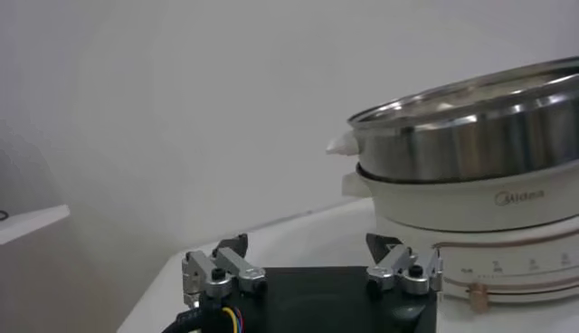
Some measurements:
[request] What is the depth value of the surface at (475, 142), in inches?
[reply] 10.4 in
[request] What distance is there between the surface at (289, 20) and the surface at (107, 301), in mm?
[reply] 836 mm
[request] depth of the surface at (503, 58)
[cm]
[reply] 66.1 cm
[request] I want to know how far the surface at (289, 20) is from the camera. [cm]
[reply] 63.7 cm
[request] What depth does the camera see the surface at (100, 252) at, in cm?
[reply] 74.4 cm
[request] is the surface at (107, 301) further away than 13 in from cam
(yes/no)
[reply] Yes
